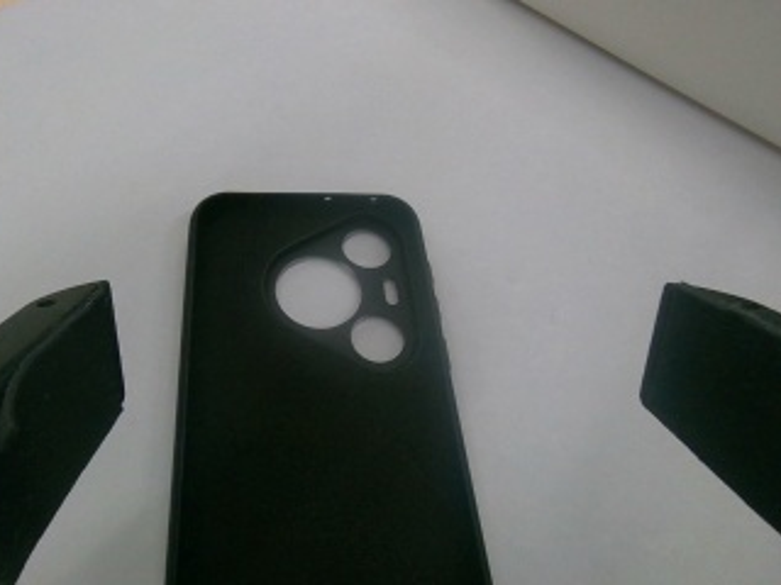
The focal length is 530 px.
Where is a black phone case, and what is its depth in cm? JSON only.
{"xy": [323, 483], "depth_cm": 14.3}
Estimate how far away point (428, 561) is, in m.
0.14
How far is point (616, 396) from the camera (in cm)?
16.9
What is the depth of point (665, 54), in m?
0.25
